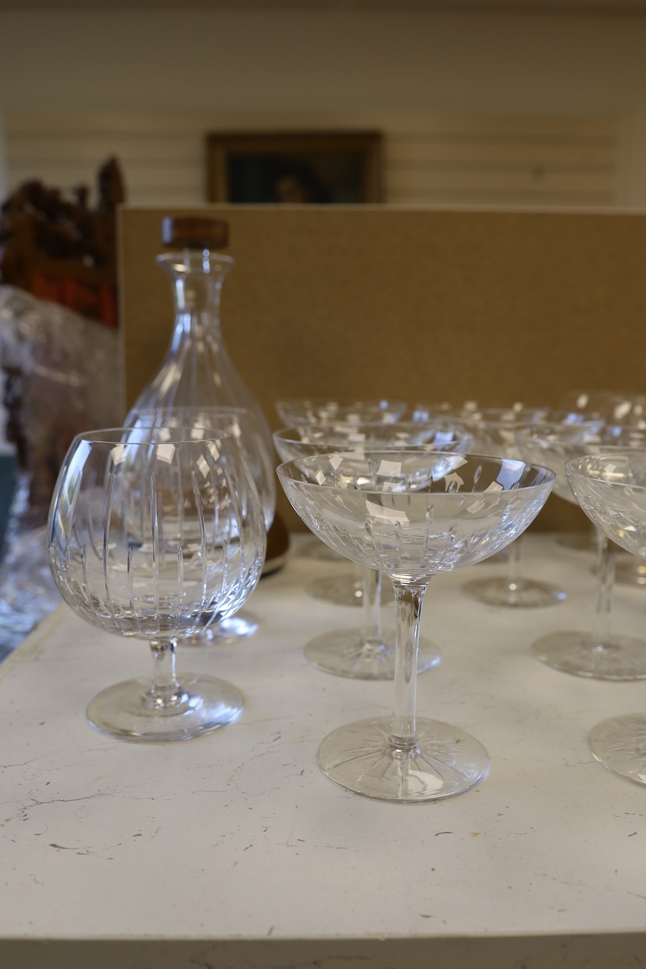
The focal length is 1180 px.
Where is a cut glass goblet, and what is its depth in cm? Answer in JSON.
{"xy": [411, 551], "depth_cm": 44.2}
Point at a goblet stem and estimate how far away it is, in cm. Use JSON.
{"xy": [406, 663], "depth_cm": 47.3}
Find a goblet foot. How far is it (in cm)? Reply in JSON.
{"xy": [403, 762], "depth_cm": 47.3}
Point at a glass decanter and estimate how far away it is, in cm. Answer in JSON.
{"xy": [200, 328], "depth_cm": 67.7}
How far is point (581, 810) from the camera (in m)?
0.446
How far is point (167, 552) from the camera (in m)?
0.494
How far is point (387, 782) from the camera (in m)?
0.460
